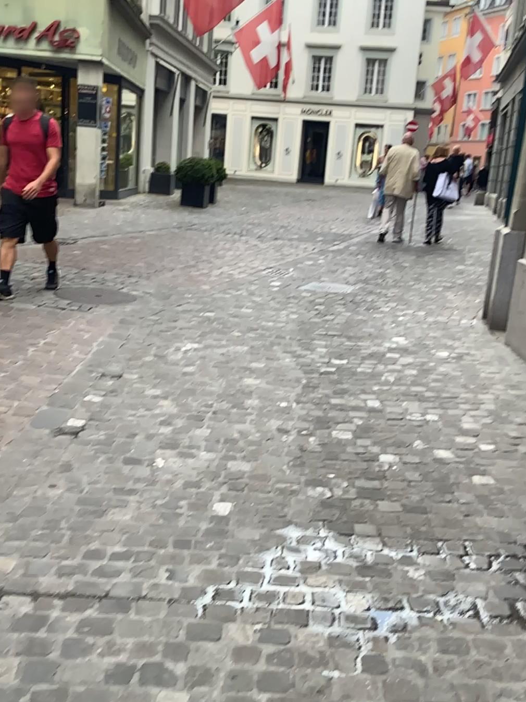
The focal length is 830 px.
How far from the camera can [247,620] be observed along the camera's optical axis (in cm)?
241

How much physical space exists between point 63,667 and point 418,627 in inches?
39.8

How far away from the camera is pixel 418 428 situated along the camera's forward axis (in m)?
4.19

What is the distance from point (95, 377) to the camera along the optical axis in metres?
4.58

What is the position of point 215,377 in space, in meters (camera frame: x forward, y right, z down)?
(4.73, -0.27, 0.15)

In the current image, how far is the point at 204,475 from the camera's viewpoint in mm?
3460

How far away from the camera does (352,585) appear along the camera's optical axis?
264 centimetres

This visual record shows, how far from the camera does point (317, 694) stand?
6.87ft

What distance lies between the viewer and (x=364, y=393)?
462 centimetres

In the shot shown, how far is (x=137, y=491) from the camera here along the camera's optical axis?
328 centimetres

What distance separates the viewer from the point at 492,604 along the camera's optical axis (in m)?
2.57

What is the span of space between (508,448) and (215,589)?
2012 millimetres

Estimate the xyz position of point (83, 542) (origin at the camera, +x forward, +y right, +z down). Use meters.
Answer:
(2.84, -0.62, 0.65)

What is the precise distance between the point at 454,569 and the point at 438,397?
77.2 inches

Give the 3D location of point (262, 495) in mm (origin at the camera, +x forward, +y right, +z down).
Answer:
(3296, -1, 572)
